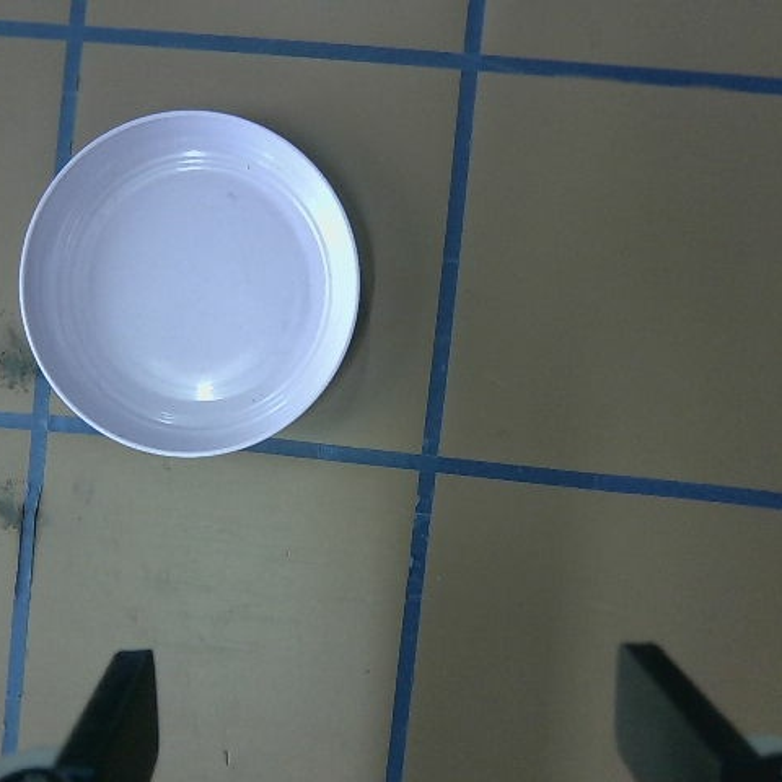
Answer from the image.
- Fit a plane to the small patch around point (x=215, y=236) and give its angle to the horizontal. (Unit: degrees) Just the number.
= 2
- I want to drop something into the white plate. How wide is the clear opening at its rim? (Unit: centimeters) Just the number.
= 19
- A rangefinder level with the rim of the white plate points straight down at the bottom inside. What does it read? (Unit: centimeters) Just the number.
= 2
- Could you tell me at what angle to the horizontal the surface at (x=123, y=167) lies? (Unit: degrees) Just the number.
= 35
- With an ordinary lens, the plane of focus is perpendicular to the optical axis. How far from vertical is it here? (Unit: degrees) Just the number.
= 88
